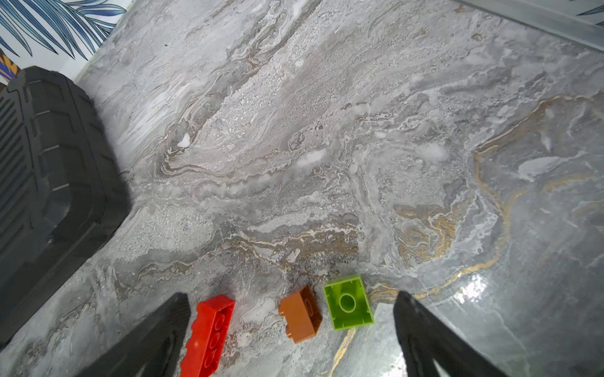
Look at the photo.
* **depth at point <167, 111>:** 32 centimetres
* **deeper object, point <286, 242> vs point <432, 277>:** point <286, 242>
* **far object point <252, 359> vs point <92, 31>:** point <92, 31>
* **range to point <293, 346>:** 20 centimetres
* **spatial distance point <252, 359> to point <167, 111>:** 32 centimetres
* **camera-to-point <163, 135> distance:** 31 centimetres
